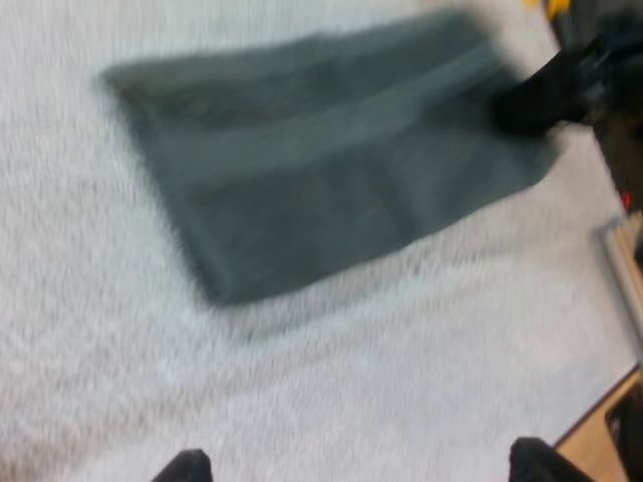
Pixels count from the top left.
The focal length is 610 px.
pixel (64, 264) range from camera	246 mm
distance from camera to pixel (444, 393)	364 mm
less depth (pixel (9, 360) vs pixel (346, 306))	pixel (9, 360)
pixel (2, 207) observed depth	236 mm
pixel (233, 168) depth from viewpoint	306 mm
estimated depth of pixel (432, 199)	397 mm
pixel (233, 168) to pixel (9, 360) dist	133 mm
